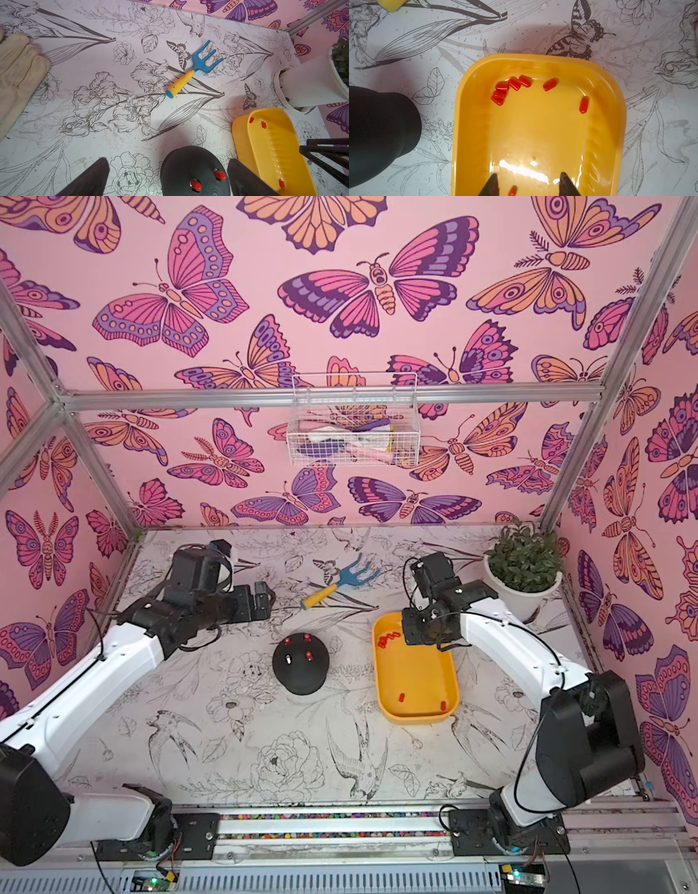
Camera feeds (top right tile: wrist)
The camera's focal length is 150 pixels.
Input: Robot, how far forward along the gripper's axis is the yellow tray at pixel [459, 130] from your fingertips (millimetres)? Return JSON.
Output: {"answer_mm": 62}
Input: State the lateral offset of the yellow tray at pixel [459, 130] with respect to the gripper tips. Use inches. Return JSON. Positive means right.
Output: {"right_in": -2.9}
